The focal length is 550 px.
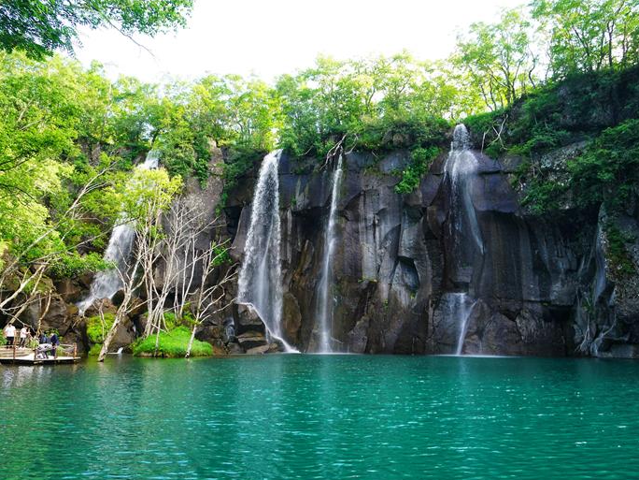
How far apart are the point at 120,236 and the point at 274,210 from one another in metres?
10.4

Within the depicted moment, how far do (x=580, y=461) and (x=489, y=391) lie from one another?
6.64 meters

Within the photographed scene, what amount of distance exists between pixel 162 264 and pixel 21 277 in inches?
338

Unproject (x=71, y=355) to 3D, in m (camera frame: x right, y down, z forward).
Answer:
(-12.41, 5.75, 27.46)

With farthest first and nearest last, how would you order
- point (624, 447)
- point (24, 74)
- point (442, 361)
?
point (442, 361), point (24, 74), point (624, 447)

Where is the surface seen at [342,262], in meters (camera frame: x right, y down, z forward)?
(1.38, 1.34, 32.74)

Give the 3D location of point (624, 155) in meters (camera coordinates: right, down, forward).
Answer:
(13.35, -3.68, 23.68)

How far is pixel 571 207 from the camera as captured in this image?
26316mm

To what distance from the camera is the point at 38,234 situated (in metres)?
20.5

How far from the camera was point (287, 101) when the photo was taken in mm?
43758

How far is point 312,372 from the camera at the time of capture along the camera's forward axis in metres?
19.9

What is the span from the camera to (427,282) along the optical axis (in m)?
30.5

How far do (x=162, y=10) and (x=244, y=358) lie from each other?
19.8 m

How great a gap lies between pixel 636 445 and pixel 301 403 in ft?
23.1

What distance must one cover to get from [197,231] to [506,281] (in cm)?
1897

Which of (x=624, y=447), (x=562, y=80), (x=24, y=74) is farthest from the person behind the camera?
(x=562, y=80)

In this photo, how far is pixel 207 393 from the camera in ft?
48.2

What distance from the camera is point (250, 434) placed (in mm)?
9611

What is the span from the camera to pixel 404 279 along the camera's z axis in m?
31.3

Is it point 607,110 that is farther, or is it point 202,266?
point 202,266

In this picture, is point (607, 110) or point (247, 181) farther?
point (247, 181)

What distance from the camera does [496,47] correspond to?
3489 cm

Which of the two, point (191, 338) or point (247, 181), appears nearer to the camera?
point (191, 338)
